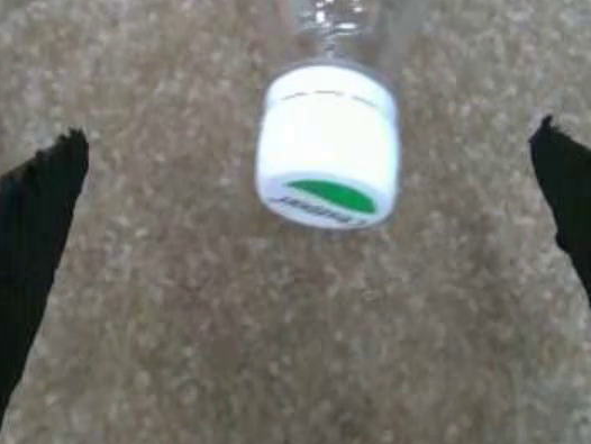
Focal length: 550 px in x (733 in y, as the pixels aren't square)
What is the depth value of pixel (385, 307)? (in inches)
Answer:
5.7 in
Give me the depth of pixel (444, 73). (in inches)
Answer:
6.5 in
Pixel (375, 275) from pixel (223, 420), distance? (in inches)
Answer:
1.9 in
